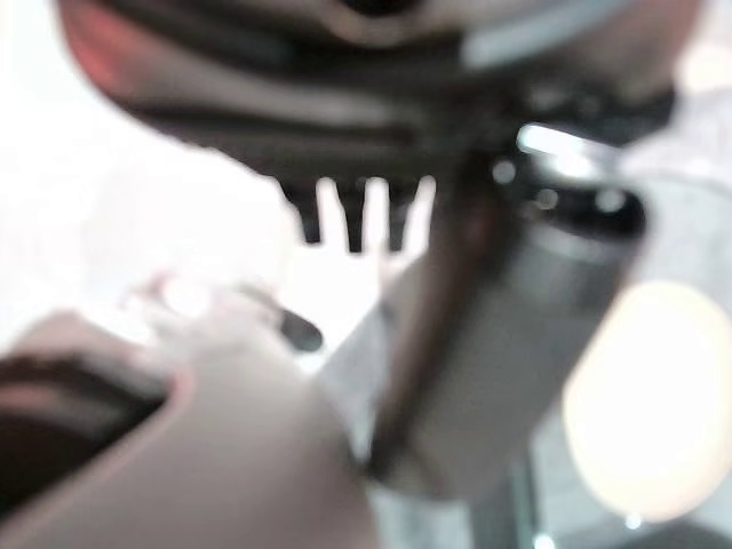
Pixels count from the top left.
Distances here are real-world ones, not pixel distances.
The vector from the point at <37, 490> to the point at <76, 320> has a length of 9.4 cm.
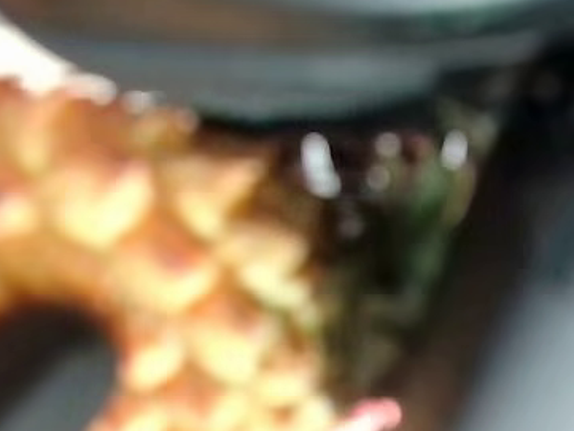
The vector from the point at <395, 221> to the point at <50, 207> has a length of 6.9 cm.
